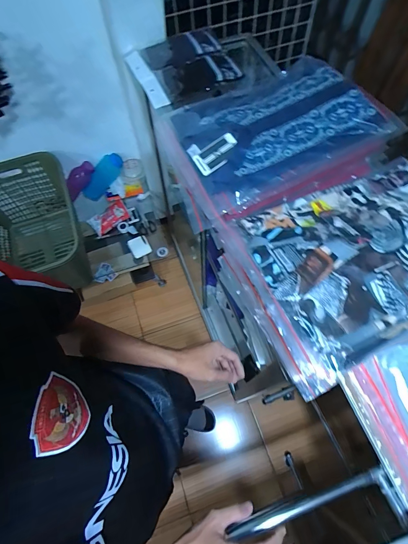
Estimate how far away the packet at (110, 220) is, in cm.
142.7
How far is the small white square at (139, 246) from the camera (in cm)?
137.5
